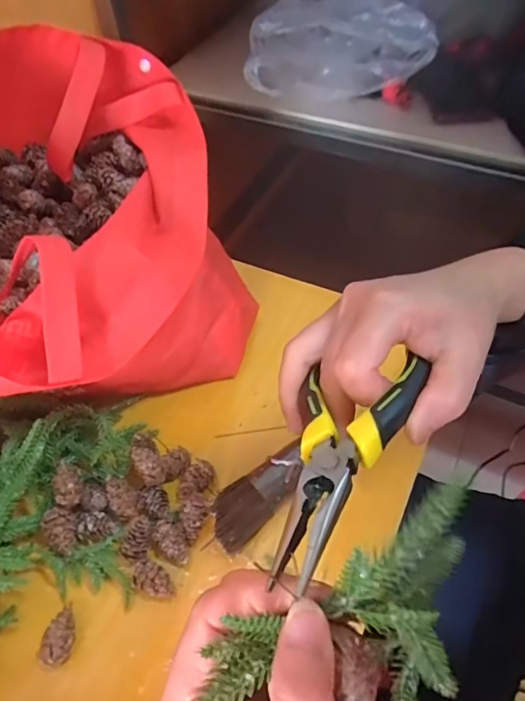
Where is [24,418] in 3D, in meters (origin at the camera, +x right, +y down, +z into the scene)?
(-0.190, 0.055, 0.397)

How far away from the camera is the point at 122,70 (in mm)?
511

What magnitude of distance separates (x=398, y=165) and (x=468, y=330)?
1.511 feet

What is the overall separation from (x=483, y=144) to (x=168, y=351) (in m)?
0.47

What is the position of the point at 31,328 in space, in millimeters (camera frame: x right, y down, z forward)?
(-163, -15, 350)

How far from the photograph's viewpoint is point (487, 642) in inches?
15.06

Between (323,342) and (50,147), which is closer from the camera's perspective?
(323,342)

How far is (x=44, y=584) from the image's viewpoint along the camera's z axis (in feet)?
1.25

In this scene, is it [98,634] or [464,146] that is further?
[464,146]

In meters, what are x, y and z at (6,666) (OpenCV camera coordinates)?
(-0.182, 0.224, 0.350)

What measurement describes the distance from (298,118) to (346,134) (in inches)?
2.92

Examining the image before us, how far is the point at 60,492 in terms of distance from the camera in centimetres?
38.0

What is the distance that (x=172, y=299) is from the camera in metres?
0.39

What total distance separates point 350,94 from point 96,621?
67.0 cm

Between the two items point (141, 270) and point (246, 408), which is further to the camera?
point (246, 408)

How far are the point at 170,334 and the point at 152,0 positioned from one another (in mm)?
527

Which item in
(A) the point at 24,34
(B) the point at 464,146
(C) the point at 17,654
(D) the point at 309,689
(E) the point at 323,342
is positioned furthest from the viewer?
(B) the point at 464,146

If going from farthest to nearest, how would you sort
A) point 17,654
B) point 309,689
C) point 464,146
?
point 464,146 → point 17,654 → point 309,689

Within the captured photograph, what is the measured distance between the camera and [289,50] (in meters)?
0.67

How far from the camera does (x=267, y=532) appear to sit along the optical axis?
39.5cm

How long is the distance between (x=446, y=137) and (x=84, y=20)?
0.53 metres

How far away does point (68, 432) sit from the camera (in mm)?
413

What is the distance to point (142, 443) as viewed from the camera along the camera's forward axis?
41.7cm
